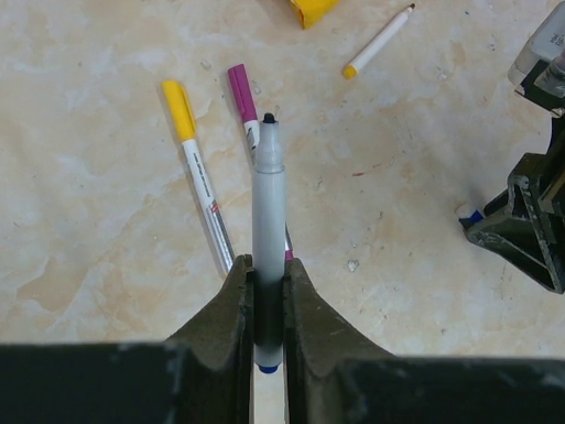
Measured from the camera, point [69, 294] is 26.4 centimeters away.
Seen from the camera, point [171, 44] lies at a depth of 29.4 centimeters.
The distance from the camera to point [121, 252] comes out to 27.5 centimeters.
Point [185, 83] has a depth from the camera of 29.5 centimeters.
Straight-line distance, point [153, 238] to point [31, 15]: 16.5 centimeters.
